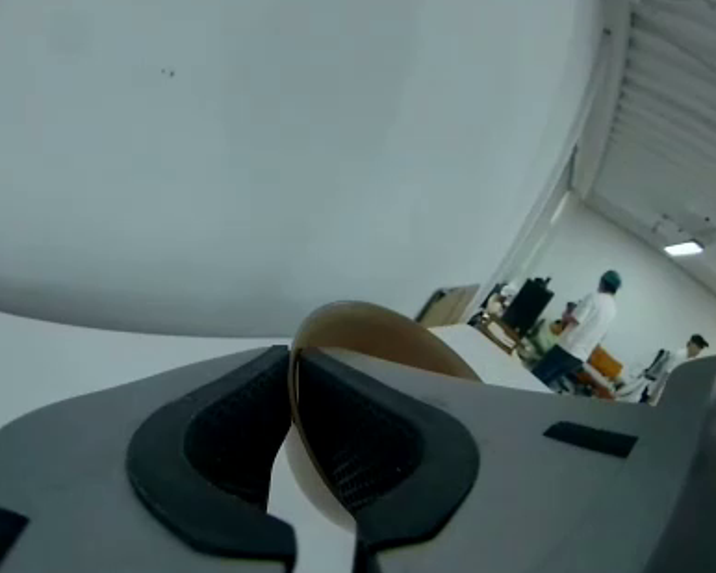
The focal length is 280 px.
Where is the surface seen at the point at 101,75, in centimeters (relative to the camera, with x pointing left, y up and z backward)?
(17.5, 14.1, -10.4)

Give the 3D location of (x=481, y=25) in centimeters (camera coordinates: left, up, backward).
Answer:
(-23.2, 39.6, -33.2)

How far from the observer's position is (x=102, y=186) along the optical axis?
0.157 meters

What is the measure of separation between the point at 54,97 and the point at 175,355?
0.763ft

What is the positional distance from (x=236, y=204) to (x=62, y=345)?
20.7cm

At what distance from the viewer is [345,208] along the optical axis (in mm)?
385

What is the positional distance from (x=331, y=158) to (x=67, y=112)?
0.886 feet

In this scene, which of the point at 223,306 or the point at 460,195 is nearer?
the point at 223,306

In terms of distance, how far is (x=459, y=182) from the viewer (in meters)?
0.590

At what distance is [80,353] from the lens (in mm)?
156

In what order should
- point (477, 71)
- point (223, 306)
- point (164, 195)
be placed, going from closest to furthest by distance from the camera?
1. point (164, 195)
2. point (223, 306)
3. point (477, 71)

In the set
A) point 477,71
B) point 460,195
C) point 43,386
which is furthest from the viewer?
point 460,195

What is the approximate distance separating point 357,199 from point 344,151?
0.085m

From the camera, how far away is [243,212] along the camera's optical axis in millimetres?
274

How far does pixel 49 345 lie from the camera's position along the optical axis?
0.138m

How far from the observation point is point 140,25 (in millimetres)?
100

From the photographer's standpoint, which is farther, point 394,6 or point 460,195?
point 460,195

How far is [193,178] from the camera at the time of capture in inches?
8.32

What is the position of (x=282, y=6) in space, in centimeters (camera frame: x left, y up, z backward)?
(5.0, 23.3, -15.6)

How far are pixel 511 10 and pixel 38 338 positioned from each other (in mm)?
813

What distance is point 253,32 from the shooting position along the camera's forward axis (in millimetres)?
157

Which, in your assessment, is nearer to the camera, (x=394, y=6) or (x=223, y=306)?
(x=394, y=6)

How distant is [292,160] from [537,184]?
4.612 feet
